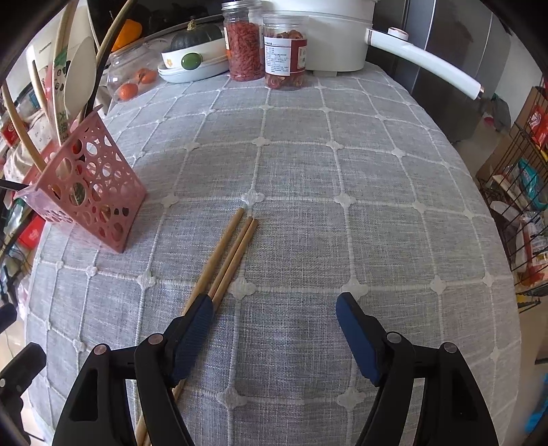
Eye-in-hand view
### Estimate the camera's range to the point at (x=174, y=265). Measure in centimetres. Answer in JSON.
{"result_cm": 13.7}

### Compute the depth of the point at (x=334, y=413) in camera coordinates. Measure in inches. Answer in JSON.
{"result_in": 3.6}

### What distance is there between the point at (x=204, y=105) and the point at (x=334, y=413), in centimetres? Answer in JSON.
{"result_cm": 34.0}

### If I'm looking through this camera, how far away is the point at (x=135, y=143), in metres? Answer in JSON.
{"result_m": 0.203}

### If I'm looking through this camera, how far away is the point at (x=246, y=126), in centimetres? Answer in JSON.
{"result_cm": 20.1}

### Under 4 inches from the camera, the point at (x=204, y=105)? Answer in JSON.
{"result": false}

